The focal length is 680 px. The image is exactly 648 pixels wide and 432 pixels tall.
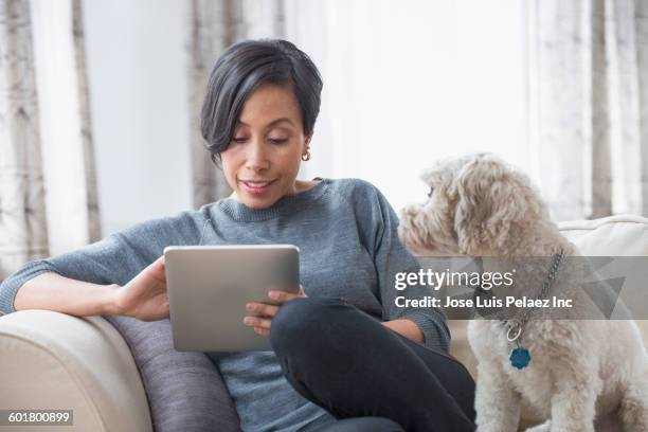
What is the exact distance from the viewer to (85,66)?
257 centimetres

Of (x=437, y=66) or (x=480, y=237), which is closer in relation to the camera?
(x=480, y=237)

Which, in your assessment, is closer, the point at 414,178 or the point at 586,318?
the point at 586,318

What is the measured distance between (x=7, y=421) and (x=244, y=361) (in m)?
0.42

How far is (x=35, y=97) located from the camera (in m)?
2.48

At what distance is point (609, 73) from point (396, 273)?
2.07m

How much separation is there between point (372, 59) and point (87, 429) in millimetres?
2159

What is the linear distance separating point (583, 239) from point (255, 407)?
79 cm

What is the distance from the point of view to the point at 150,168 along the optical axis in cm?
277

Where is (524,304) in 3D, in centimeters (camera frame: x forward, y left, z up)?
(112, -33, -15)

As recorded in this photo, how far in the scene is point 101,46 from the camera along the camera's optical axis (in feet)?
8.82

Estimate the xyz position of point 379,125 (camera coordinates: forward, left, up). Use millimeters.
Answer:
(2891, -236, 385)

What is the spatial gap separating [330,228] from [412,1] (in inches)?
71.8

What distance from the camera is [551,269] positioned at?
3.57ft

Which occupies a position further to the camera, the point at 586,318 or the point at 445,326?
the point at 445,326

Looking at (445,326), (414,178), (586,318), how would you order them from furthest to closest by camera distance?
1. (414,178)
2. (445,326)
3. (586,318)

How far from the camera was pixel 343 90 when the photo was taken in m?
2.86

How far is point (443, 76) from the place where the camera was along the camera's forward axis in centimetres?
290

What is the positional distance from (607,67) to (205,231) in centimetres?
222

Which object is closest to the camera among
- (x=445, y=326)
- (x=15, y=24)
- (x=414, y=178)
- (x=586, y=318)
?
(x=586, y=318)

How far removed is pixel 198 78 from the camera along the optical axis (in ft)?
8.87

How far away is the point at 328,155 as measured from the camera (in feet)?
9.33

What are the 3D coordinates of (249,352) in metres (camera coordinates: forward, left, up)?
(1.29, 0.14, -0.26)
